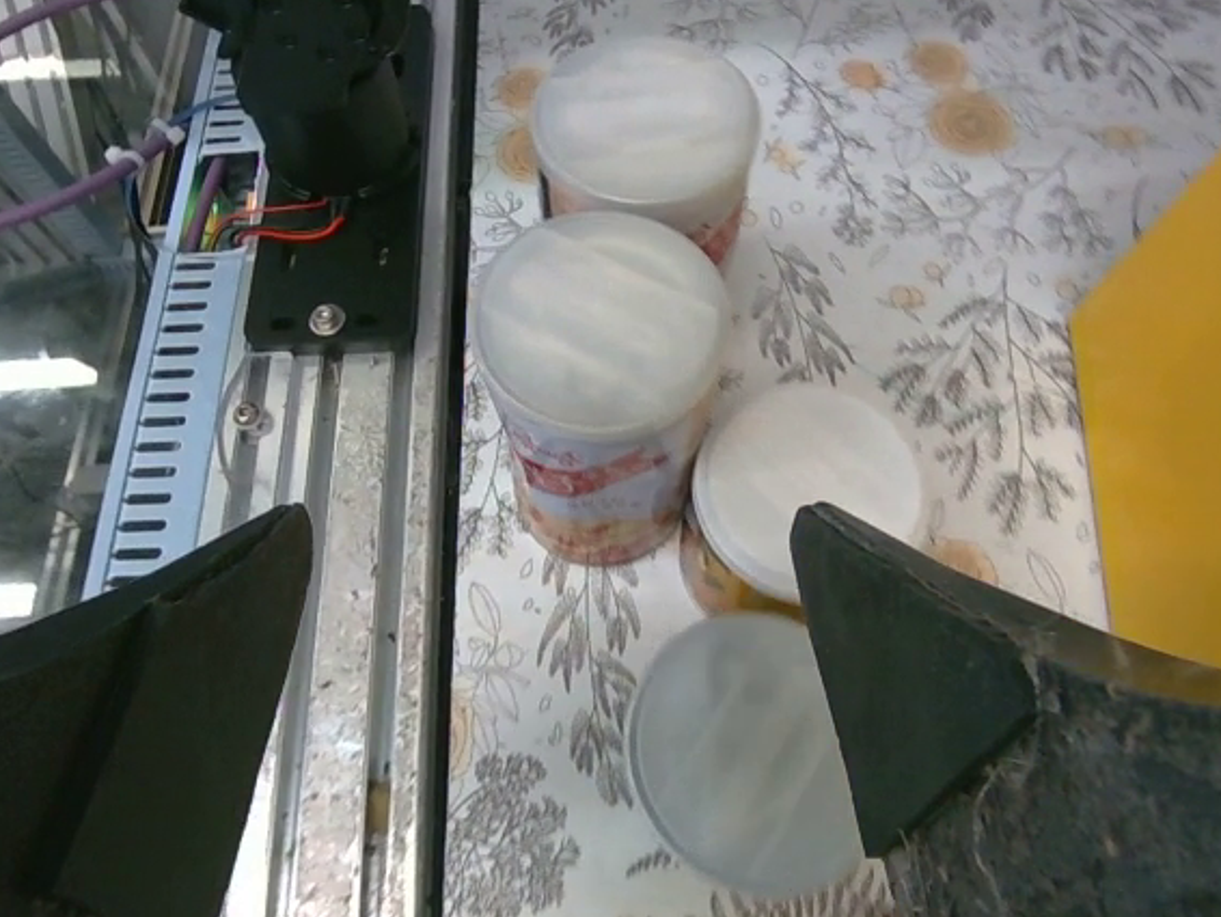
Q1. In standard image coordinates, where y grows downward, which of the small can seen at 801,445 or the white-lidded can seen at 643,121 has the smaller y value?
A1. the white-lidded can

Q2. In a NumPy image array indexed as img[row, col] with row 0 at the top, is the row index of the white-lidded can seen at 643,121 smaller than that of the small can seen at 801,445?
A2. yes

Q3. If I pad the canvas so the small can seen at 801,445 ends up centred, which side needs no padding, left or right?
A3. left

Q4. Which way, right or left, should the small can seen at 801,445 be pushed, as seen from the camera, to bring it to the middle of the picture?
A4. left

